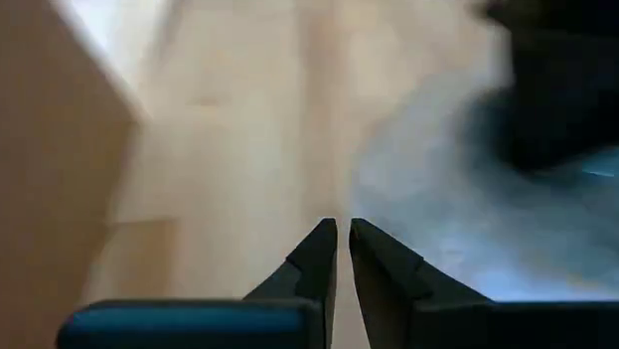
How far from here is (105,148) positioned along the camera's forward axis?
23.3 centimetres

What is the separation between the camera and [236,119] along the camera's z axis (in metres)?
0.275

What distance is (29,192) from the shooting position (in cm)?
16.6

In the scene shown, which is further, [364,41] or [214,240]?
[364,41]

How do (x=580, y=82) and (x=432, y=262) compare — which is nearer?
(x=580, y=82)

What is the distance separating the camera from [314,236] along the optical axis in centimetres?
8.9

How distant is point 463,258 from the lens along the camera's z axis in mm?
207

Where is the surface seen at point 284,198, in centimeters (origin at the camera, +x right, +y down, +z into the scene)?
(-1.8, 1.7, 23.4)

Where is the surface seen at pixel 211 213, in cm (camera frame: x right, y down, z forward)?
(-6.9, 2.7, 22.8)

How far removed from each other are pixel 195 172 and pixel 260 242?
0.078 m

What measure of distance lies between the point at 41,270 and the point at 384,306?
18.9 centimetres

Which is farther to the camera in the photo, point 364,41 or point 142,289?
point 364,41

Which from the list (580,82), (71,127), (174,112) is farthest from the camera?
(174,112)

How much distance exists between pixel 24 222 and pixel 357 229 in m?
0.172

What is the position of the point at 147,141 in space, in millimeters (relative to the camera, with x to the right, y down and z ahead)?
(-132, -27, 264)

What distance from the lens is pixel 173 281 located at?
203mm

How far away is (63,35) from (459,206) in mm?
278

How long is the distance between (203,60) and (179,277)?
212 mm

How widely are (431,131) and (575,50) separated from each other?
0.177 meters

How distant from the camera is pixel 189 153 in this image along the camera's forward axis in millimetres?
257

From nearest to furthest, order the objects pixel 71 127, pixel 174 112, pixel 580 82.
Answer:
pixel 580 82 → pixel 71 127 → pixel 174 112

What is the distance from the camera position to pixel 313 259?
0.241 ft

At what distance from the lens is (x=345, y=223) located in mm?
223
